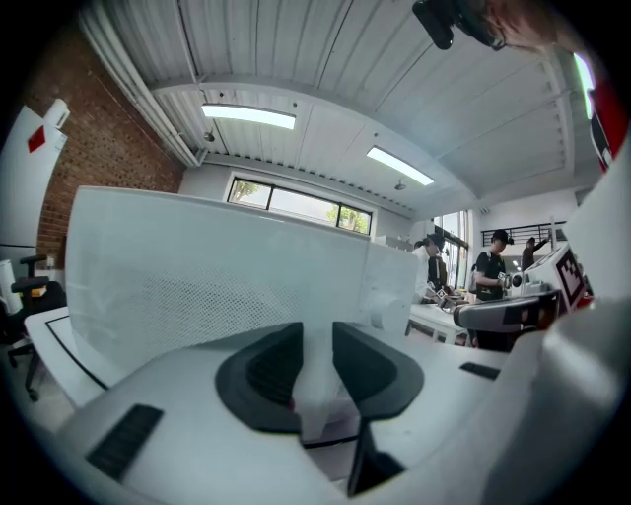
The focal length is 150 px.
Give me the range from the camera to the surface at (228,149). 236.1 cm
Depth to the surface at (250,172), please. 276.2 cm
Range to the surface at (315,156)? 241.9 cm
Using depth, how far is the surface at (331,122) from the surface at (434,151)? 153.5 cm
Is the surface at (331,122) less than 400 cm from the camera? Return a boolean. true
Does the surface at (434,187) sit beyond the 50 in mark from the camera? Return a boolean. true
